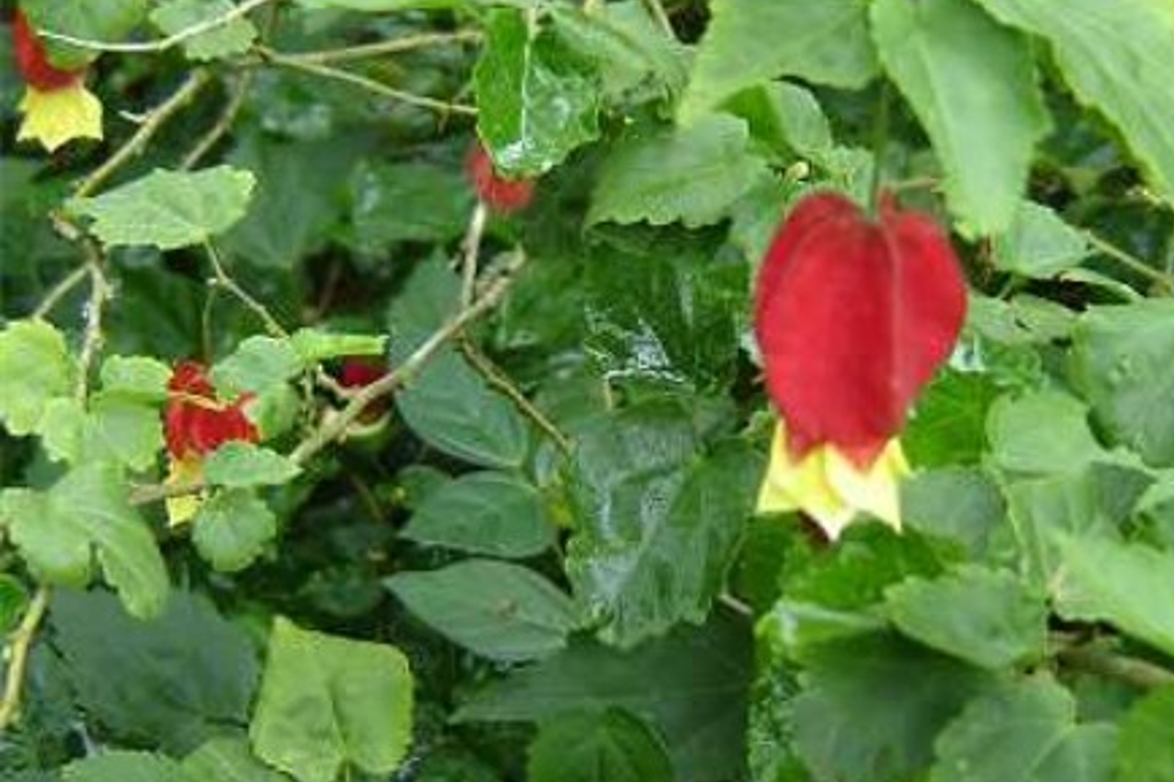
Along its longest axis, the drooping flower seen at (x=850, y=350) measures 4 cm.
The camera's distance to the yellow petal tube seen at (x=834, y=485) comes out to 44 cm.
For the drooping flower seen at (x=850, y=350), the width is 2 cm.
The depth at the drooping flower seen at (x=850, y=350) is 43 cm.
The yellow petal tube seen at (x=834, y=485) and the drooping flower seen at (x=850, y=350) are 2 cm apart.
